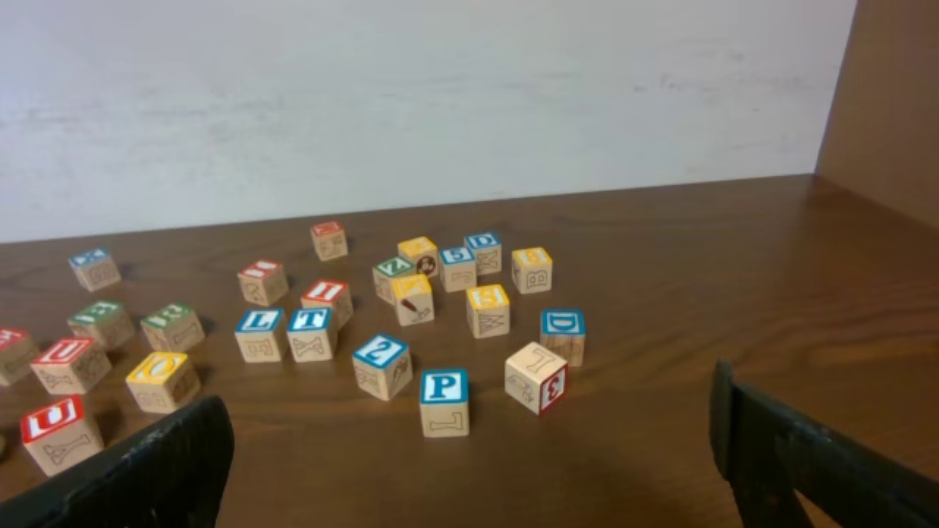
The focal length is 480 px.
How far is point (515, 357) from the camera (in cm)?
32.0
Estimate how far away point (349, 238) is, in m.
0.556
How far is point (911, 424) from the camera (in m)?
0.292
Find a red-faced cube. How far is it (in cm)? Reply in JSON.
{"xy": [74, 365], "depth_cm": 34.1}
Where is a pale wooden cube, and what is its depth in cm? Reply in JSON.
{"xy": [383, 358], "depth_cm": 32.6}
